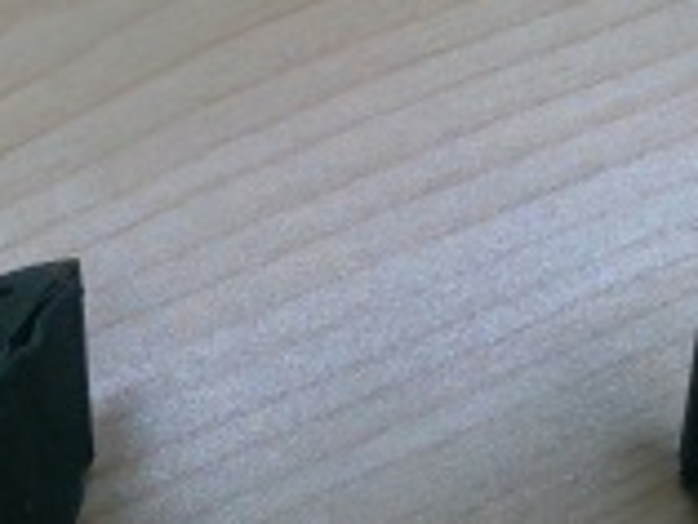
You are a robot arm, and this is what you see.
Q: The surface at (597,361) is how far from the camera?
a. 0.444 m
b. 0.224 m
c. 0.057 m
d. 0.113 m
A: d
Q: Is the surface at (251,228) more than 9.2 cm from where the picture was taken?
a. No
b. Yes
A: b
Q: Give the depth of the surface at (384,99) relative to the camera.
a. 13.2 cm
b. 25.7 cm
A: a
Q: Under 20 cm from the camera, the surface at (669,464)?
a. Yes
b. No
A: a
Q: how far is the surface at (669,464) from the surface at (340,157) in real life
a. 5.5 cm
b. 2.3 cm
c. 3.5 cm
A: a
